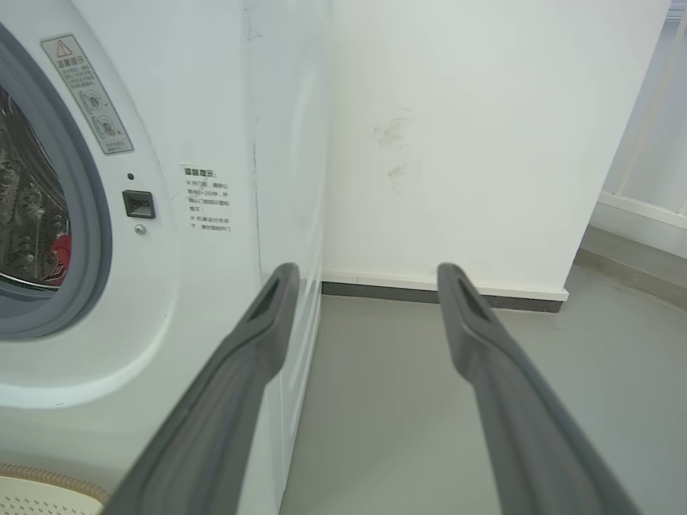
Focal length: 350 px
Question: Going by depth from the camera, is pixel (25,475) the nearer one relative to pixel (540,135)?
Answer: yes

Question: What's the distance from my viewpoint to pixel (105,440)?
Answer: 0.425 meters

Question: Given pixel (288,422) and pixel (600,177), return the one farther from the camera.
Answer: pixel (600,177)

